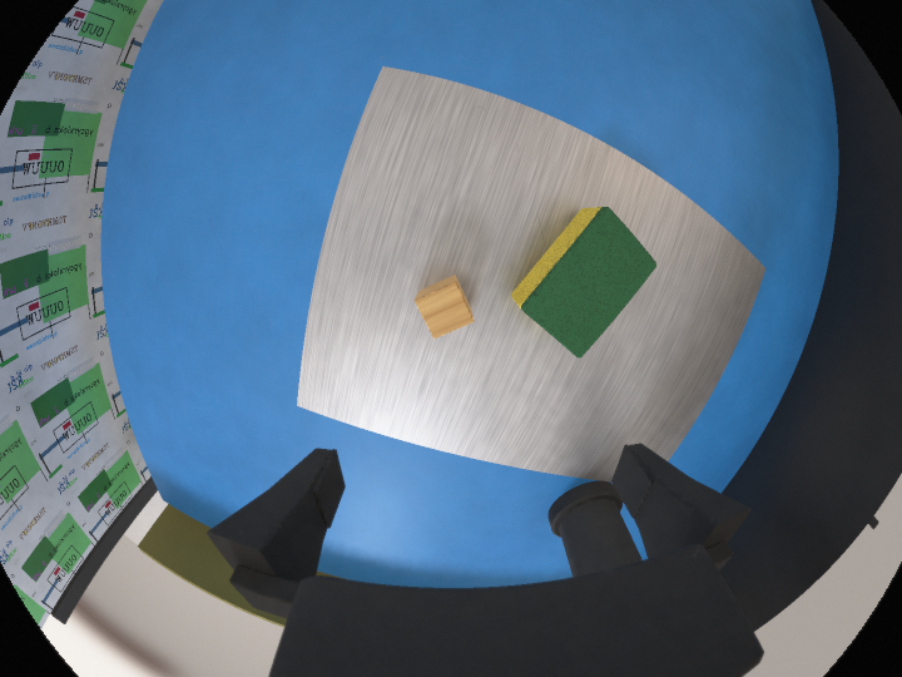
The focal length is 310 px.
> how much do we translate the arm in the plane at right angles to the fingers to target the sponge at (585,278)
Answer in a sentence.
The gripper is lined up with the sponge at (585,278) once it moves 0.072 meters right and 0.051 meters up.
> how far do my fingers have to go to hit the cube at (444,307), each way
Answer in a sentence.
The TCP reaches the cube at (444,307) after a tool-frame translation of 0.016 meters left, 0.028 meters up and 0.118 meters forward.
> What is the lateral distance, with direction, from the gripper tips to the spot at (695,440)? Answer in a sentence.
Laterally, the spot at (695,440) lies away from the gripper tips by 0.286 meters right.
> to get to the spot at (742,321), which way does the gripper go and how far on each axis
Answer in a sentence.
In the tool frame, the spot at (742,321) is offset from the fingertips by 0.299 meters right, 0.017 meters up and 0.148 meters forward.
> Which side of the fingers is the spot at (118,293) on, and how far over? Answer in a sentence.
Lining my fingers up with the spot at (118,293) takes a sideways move of 0.407 meters left.
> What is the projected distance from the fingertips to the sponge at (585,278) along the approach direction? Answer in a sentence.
The gripper's remaining advance to be level with the sponge at (585,278) is 0.106 meters.
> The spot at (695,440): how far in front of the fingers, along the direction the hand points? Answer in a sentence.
Along the tool axis, the spot at (695,440) sits beyond the tool tip by 0.154 meters.
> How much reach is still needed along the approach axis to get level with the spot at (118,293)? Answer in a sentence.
The approach depth from the fingertips to the spot at (118,293) is about 0.147 meters.
